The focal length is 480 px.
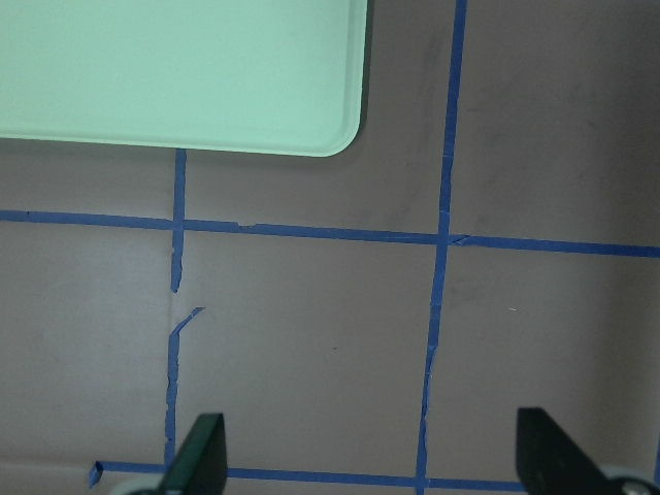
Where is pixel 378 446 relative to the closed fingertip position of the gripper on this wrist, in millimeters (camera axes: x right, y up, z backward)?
(33, -131, -298)

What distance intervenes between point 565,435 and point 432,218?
0.322m

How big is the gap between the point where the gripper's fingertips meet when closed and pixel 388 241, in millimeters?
289

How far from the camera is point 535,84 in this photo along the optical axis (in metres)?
0.426

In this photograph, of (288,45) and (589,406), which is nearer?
(288,45)

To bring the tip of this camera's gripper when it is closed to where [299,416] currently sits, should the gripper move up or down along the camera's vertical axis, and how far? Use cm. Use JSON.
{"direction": "down", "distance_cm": 10.1}

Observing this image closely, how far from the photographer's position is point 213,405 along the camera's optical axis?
45.2 centimetres

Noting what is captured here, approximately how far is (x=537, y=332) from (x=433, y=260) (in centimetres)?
12.1

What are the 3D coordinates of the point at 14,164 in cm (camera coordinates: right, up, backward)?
(-28.4, 7.6, -42.8)

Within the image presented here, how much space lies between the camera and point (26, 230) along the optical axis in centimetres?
43.4

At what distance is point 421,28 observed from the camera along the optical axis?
16.53 inches

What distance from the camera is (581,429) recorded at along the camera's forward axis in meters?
0.459

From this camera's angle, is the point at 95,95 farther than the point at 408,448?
No

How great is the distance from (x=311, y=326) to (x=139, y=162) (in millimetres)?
215

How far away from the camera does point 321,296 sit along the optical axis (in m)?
0.443

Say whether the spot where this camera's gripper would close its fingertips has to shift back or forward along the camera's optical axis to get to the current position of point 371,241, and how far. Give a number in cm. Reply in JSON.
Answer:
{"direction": "forward", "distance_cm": 27.9}

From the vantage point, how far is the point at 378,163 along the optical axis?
432mm

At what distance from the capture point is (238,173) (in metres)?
0.431

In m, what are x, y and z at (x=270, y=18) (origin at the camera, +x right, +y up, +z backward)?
(-0.053, 0.201, -0.415)

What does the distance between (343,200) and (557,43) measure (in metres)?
0.234

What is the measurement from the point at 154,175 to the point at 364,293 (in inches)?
8.60

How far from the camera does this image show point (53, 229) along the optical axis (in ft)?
1.425

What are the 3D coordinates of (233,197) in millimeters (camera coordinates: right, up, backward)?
(-89, 47, -433)

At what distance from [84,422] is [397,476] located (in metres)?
0.304
